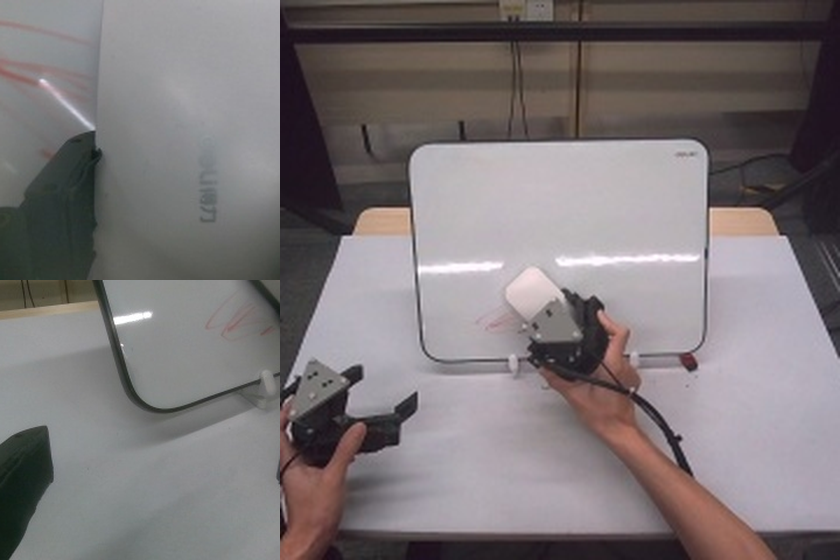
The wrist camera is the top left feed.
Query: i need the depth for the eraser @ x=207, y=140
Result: approximately 8.3cm
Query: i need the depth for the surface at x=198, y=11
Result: approximately 9.0cm
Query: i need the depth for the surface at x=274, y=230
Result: approximately 7.8cm
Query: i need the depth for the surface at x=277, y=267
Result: approximately 7.7cm
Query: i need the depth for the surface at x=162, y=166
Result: approximately 8.4cm
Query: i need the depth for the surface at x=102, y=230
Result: approximately 8.5cm
